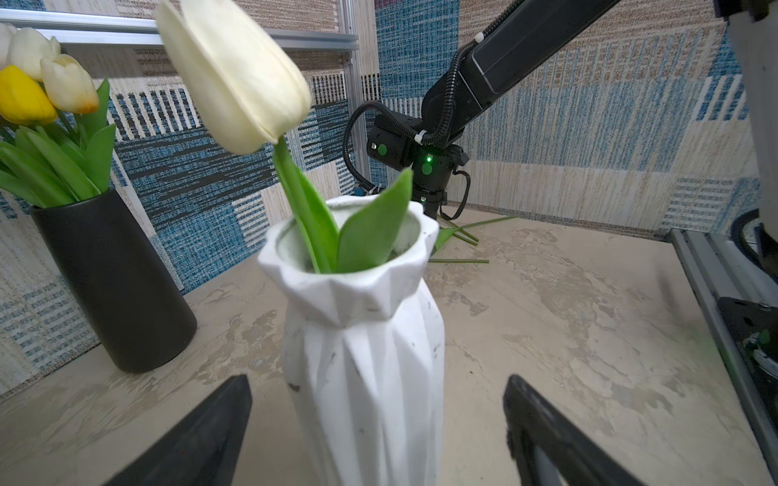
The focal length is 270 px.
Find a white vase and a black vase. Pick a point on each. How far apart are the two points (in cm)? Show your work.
White vase: pixel (363, 328), depth ~ 10.0 cm
Black vase: pixel (122, 286), depth ~ 31.8 cm
Gap across the image ~ 29.0 cm
Depth gap = 31.8 - 10.0 = 21.8 cm
Total distance = sqrt(gap across the image**2 + depth gap**2) = sqrt(29.0**2 + 21.8**2) = 36.3 cm
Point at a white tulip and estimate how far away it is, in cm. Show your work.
Pixel: (247, 85)
Opposite edges: (188, 88), (275, 42)
Span in pixels = sqrt((275 - 188)**2 + (88 - 42)**2) = 98 px
True span ~ 2.8 cm
Depth = focal length * true span / span in pixels = 270 * 2.8 / 98 = 7.7 cm
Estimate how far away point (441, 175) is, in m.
0.366
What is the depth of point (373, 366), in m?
0.101
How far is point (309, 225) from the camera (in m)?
0.102
